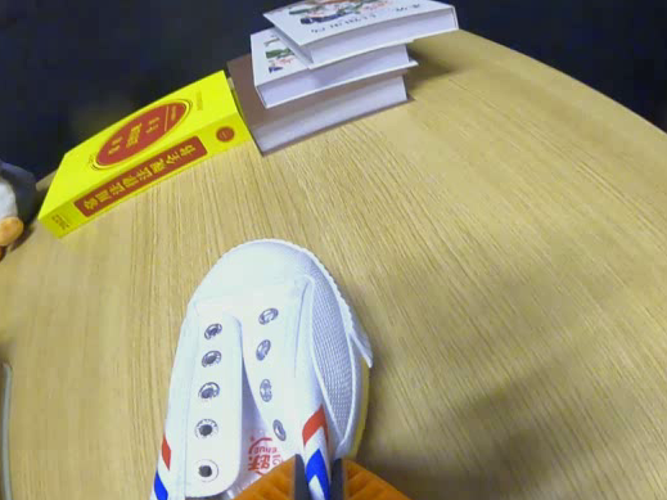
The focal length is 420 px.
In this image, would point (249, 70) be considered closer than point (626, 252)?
No

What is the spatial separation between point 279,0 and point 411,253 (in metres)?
0.561

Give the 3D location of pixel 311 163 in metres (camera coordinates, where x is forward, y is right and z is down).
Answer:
(0.370, -0.019, -0.089)

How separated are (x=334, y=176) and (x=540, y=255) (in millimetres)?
181

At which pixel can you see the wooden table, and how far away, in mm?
[575, 301], 211 mm

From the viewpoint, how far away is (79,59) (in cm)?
53.5

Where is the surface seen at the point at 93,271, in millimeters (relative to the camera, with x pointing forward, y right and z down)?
(358, -230, 19)

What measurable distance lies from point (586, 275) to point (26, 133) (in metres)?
0.840

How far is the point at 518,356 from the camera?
0.656 ft

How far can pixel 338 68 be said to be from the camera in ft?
1.186

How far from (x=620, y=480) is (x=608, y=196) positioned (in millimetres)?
214

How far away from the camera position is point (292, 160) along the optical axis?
38.3cm

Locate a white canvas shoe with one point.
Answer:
[266, 365]

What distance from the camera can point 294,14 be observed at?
0.442 meters

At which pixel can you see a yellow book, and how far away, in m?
(144, 153), 0.403 m

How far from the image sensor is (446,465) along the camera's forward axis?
0.170m

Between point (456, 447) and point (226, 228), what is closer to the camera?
point (456, 447)

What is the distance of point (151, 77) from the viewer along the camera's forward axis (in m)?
0.601

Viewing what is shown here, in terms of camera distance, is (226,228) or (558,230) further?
(226,228)

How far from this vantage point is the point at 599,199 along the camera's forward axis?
25.4cm
